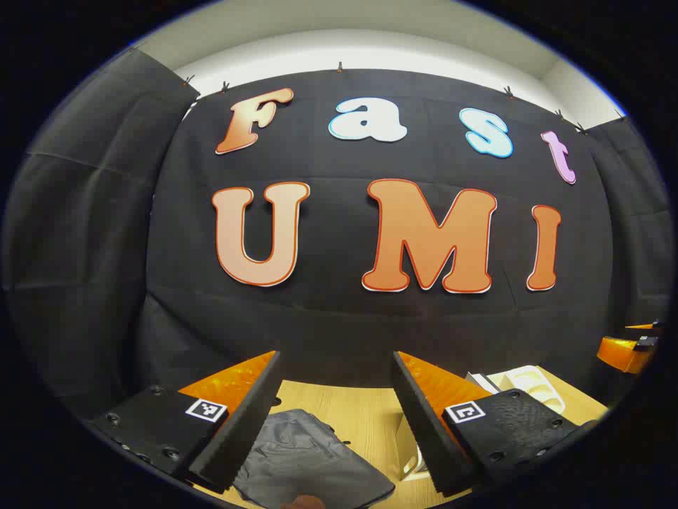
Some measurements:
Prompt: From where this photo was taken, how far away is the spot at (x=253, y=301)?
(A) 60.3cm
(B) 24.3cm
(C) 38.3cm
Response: A

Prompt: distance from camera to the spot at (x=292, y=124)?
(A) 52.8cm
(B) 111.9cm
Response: A

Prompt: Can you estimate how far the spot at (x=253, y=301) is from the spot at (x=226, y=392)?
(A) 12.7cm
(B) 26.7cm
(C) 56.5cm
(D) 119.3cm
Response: C

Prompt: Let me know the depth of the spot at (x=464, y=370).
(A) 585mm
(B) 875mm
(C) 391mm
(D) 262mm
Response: A

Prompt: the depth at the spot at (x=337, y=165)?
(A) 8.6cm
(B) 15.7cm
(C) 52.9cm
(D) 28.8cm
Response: C

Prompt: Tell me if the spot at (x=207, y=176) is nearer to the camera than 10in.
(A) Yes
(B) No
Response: B

